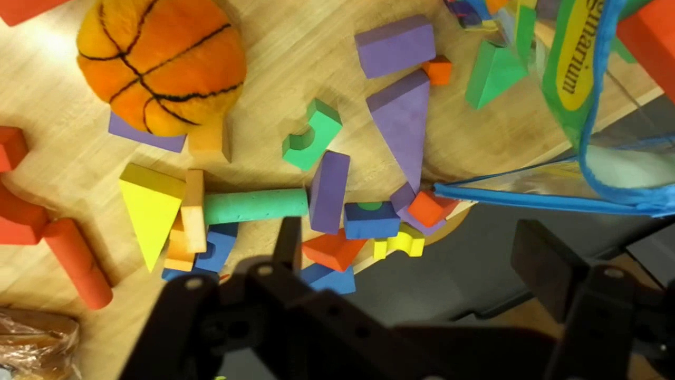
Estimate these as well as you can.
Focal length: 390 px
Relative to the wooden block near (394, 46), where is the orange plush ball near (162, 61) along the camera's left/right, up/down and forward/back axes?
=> left 19.3 centimetres, then down 4.2 centimetres, then back 8.2 centimetres
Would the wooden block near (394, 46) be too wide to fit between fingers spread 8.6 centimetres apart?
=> no
